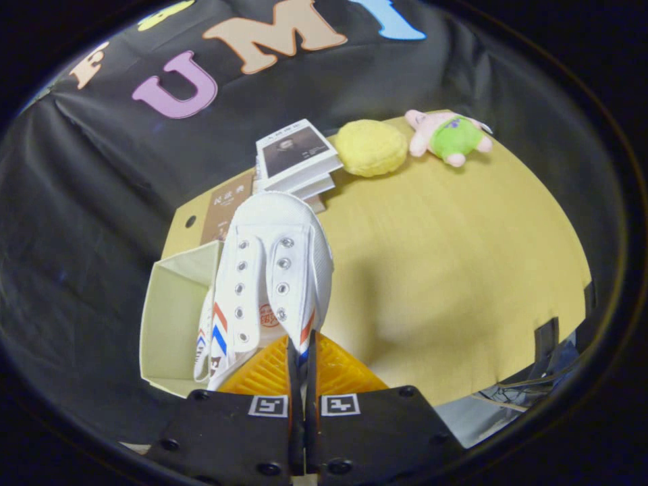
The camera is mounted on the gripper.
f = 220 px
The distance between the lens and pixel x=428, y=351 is 28.3 cm.
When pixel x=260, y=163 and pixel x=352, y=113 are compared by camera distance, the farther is pixel x=352, y=113.
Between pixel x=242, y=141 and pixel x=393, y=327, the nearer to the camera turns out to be pixel x=393, y=327.
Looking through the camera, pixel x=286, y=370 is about 9.3 cm away.
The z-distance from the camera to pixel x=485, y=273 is 30.4 cm.
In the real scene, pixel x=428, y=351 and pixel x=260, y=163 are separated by 57.3 cm, point to point.
